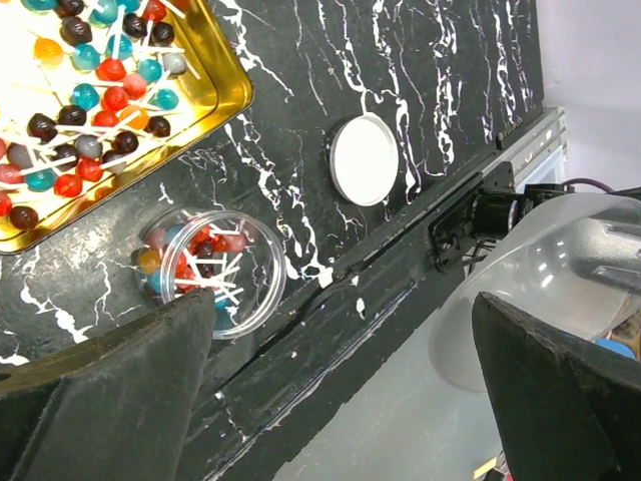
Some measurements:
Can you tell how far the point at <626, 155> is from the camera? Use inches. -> 25.9 in
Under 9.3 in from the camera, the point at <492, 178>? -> no
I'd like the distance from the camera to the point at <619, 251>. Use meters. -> 0.166 m
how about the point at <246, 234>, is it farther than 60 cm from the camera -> no
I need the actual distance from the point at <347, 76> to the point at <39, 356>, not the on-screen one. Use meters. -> 0.321 m
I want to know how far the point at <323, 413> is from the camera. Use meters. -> 0.440 m
